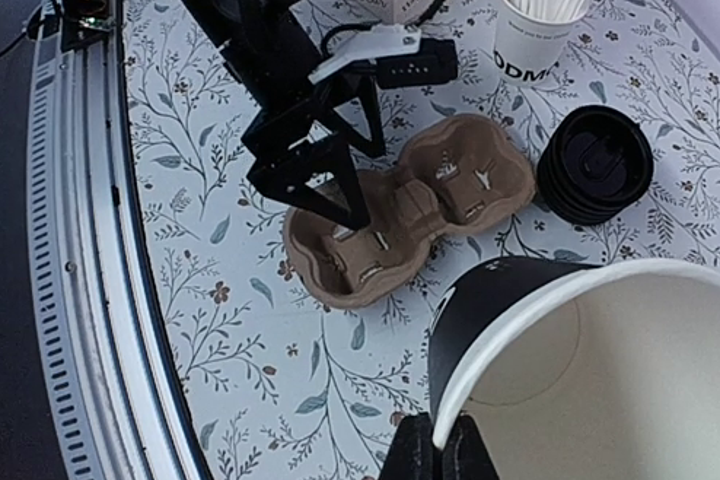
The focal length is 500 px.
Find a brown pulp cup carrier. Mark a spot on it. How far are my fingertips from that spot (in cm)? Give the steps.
Where the fingertips would meet: pixel (437, 434), depth ≈ 9.3 cm
Brown pulp cup carrier: pixel (459, 180), depth ≈ 45.5 cm
Ahead = object depth - fingertip depth = 45.5 - 9.3 = 36.2 cm
Right of the fingertips ≈ 2.5 cm
Down from the fingertips ≈ -5.3 cm
Total distance = sqrt(ahead^2 + right^2 + down^2) = sqrt(36.2^2 + 2.5^2 + (-5.3)^2) = 36.7 cm
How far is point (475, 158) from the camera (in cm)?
45.6
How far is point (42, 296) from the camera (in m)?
0.363
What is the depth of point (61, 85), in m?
0.479
